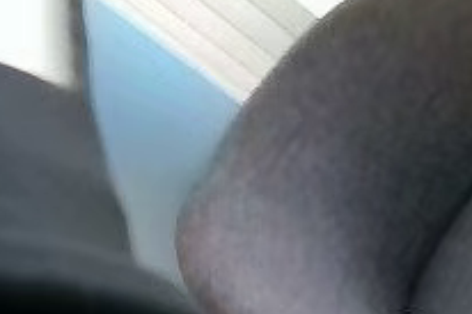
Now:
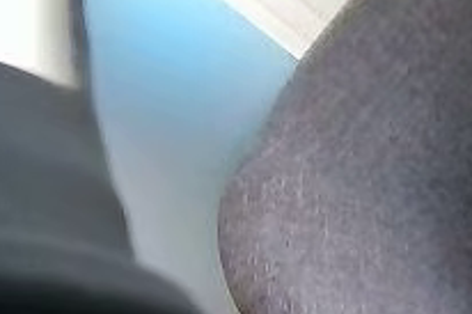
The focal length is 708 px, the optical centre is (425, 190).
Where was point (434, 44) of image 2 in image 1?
[347, 94]
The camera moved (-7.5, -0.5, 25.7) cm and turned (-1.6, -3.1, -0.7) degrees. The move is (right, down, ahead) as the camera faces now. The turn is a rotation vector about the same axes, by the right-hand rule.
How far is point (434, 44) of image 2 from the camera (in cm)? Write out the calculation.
Same point in image 1: (347, 94)
Lens distortion: small
Corrected for the turn = (347, 94) rotated by (1.6, 3.1, 0.7) degrees = (387, 74)
Parallax in x = 387 - 434 = -47 px
Pixels from centre = 387 - 425 = -38 px
Depth = (focal length × move right - pixels from centre × move ahead) / parallax = (708 × (-7.5) - (-38) × 25.7) / (-47) = (-5310 - (-976.6)) / (-47) = -4333.4 / (-47) = 92.2 cm
